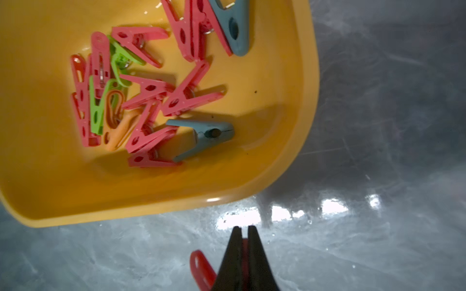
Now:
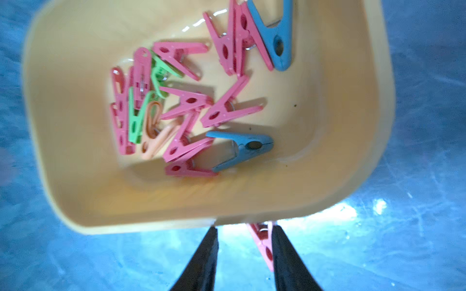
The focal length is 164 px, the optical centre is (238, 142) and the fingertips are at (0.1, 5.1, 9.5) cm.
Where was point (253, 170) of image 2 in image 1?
[215, 159]
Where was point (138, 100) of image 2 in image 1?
[98, 89]
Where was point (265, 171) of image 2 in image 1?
[226, 159]
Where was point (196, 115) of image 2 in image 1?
[159, 104]
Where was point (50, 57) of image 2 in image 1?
out of view
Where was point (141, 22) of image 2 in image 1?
[99, 7]
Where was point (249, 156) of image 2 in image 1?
[209, 144]
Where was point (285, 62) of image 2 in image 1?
[241, 46]
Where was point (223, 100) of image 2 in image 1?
[182, 87]
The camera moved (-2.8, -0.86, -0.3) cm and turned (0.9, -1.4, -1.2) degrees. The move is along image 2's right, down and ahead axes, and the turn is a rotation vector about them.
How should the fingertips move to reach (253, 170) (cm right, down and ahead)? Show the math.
Match in image 1: (215, 159)
Lens distortion: small
With the camera's turn undone = (215, 159) rotated by (-0.9, 1.4, 1.2) degrees = (219, 161)
Shift in x = 219 - 253 = -34 px
Pixels from centre = 219 - 238 = -19 px
Depth = (focal length * move right - pixels from centre * move ahead) / shift = (164 * (-2.8) - (-19) * (-0.3)) / (-34) = (-459.2 - 5.7) / (-34) = -464.9 / (-34) = 13.7 cm
Right of the camera = (x - centre x) * depth / focal length = (253 - 238) * 13.7 / 164 = 1.3 cm
Down from the camera = (y - centre y) * depth / focal length = (170 - 142) * 13.7 / 164 = 2.3 cm
From the fingertips = (right, down, depth) - fingertips = (1.3, 2.3, 13.7) - (0.1, 5.1, 9.5) = (1.2, -2.8, 4.2) cm
Between the fingers? no
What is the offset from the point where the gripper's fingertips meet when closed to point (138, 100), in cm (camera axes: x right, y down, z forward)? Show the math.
Match in image 1: (98, 89)
Lens distortion: small
With the camera's turn undone = (98, 89) rotated by (-0.9, 1.4, 1.2) degrees = (107, 90)
Shift in x = 107 - 138 = -31 px
Pixels from centre = 107 - 238 = -131 px
Depth = (focal length * move right - pixels from centre * move ahead) / shift = (164 * (-2.8) - (-131) * (-0.3)) / (-31) = (-459.2 - 39.3) / (-31) = -498.5 / (-31) = 16.1 cm
Right of the camera ~ -9.9 cm
Down from the camera ~ -3.9 cm
From the fingertips = (right, down, depth) - fingertips = (-9.9, -3.9, 16.1) - (0.1, 5.1, 9.5) = (-10.0, -9.0, 6.6) cm
Between the fingers? no
